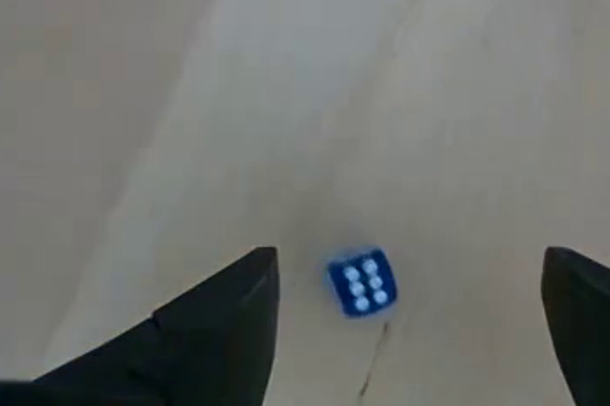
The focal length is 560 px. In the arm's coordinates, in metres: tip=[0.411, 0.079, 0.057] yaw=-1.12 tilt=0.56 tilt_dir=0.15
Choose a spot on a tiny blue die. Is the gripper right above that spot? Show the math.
Tiny blue die: at (365, 284)
Spot straight below the gripper: (367, 276)
Gap right in the image ≈ -0.001 m
Gap up in the image ≈ -0.003 m
Image right, in the arm's axes = (cos(yaw), sin(yaw)) = (cos(-1.12), sin(-1.12)) = (0.436, -0.900)
Image up, in the arm's axes = (-sin(yaw), cos(yaw)) = (0.900, 0.436)
Move = gap right * image right + gap up * image up = -0.001 * (0.436, -0.900) + (-0.003) * (0.900, 0.436) = (-0.003, 0.000) m
New position = tip + move = (0.411, 0.079) + (-0.003, 0.000) = (0.408, 0.079) m
Distance to move = sqrt((-0.003)^2 + 0.000^2) = 0.003 m
Lined up (within 0.02 m)? 0.003 < 0.02, so yes
